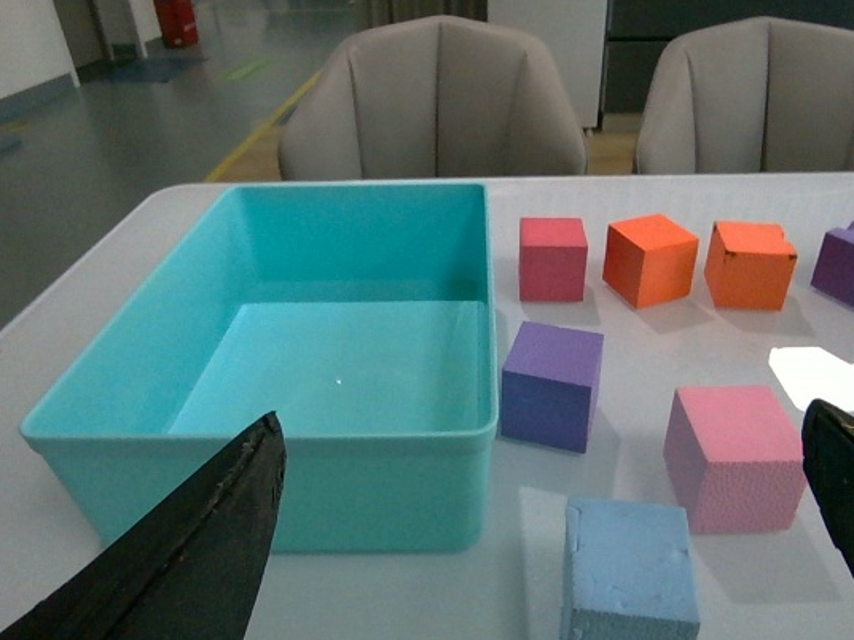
If the items were listed from top to bottom as they appear in the image, would the pink block at column 732, row 448 come after the blue block at column 630, row 578? Answer: No.
Picture a shutter sliding down over the image from the top. Which gets covered first: the pink block at column 732, row 448 or the blue block at column 630, row 578? Answer: The pink block.
